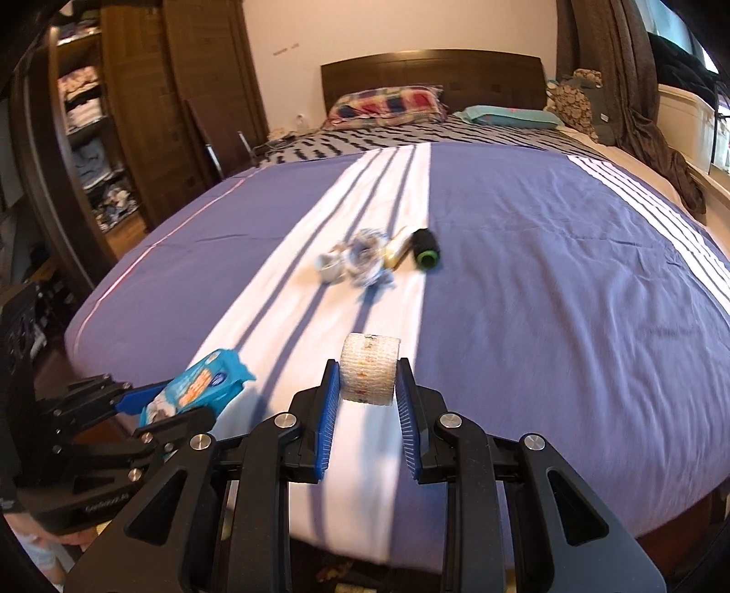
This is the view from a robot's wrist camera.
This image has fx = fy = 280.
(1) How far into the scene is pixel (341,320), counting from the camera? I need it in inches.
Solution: Around 9.2 in.
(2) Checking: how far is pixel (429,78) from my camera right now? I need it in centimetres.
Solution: It's 131.9 cm away.
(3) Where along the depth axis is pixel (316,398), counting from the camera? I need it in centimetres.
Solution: That's 9.2 cm.
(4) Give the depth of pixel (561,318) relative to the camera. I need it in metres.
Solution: Its depth is about 0.184 m.
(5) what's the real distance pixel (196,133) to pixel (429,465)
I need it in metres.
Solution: ~1.855 m
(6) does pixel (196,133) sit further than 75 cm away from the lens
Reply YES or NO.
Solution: YES
